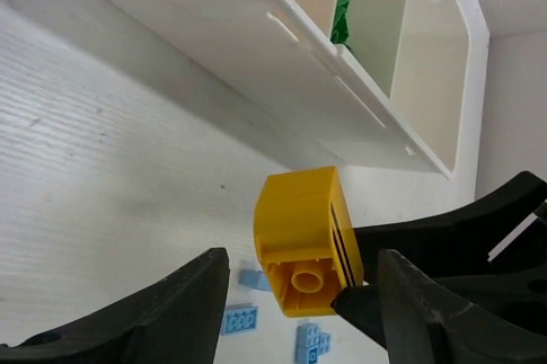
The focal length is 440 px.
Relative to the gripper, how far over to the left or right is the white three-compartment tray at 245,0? left by 2.5 centimeters
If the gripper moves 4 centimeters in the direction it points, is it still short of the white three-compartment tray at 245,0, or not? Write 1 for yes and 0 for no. 1
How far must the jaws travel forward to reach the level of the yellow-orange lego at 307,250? 1.1 centimeters
